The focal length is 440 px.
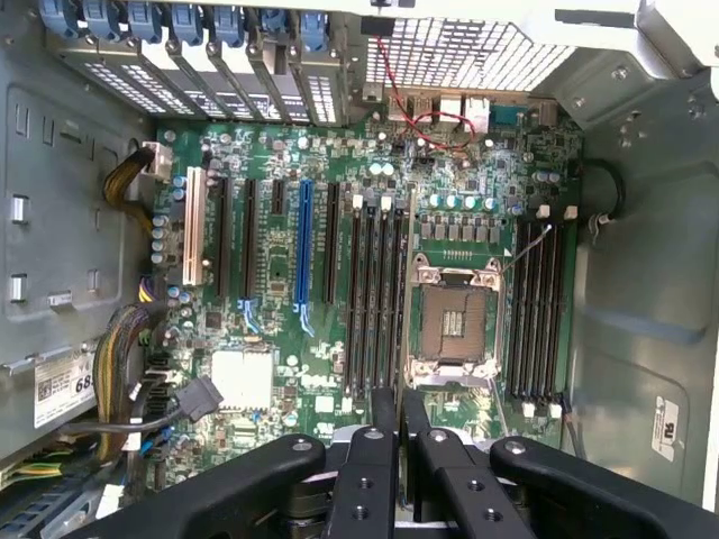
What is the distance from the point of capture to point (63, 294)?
246 millimetres

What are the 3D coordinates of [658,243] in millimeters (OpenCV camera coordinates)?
(171, -18, 249)

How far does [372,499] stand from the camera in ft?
0.26

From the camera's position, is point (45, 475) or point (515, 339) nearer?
point (45, 475)

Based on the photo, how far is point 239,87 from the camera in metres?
0.27

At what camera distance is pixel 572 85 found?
0.855 ft

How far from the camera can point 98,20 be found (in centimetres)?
19.9

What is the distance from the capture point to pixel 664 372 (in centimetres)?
24.2

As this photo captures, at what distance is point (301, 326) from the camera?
33.5 centimetres

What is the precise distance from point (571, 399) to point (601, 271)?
10.2cm

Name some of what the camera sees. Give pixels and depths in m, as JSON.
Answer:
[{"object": "blue connector", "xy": [302, 246], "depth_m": 0.328}, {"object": "CPU socket", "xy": [456, 321], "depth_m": 0.336}]

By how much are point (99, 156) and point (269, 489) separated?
25.9cm

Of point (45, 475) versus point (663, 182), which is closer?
point (663, 182)

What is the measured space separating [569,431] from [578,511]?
0.934 feet

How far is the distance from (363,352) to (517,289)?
0.415 feet

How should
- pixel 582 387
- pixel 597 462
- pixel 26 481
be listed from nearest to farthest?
pixel 26 481 < pixel 597 462 < pixel 582 387

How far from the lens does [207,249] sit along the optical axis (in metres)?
0.33

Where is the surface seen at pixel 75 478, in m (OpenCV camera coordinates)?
(-0.179, 0.129, 0.276)
